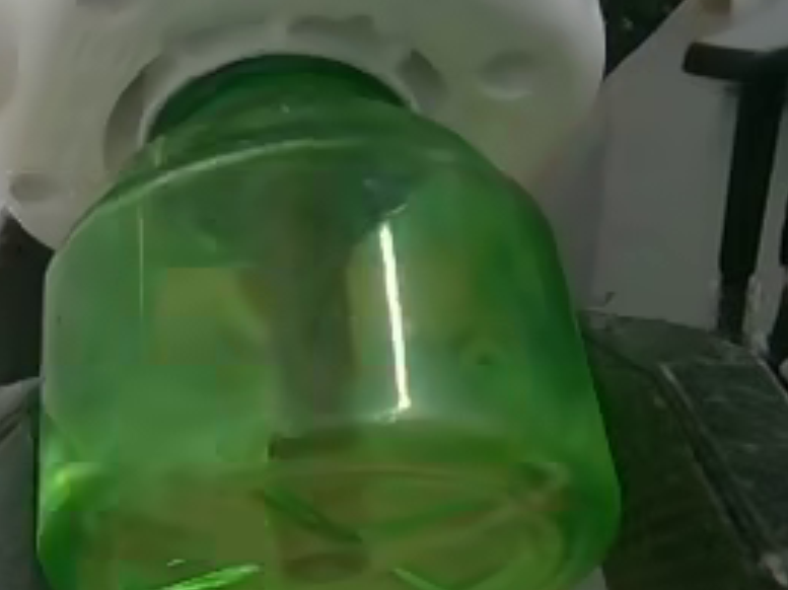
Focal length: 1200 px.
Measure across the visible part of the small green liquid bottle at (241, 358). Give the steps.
Actual span: about 4.0 cm
Edges: (44, 358), (585, 358)
Apparent span = 585 - 44 = 541 px
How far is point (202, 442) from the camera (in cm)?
7.9
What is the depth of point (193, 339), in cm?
8.4
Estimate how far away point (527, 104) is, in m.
0.10
